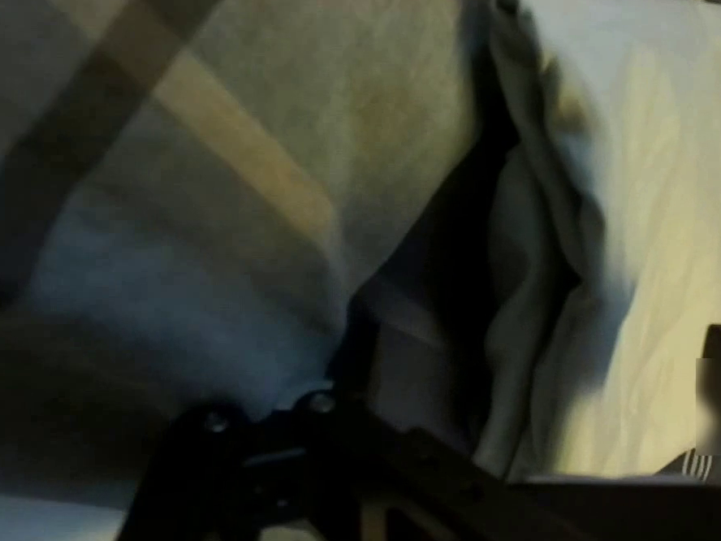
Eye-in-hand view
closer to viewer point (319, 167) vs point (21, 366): point (21, 366)
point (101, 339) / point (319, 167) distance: 1.9 in
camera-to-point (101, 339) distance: 4.0 in
